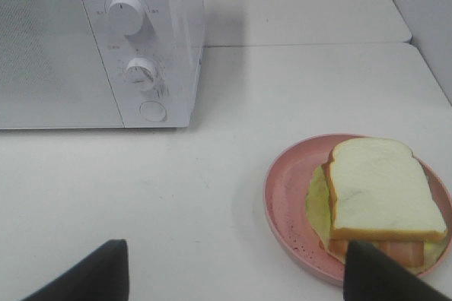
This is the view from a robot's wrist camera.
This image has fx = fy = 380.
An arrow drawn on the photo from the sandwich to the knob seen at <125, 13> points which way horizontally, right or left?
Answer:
Left
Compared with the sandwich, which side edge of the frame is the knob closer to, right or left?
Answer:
Left
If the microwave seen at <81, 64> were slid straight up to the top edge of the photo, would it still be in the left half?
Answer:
Yes
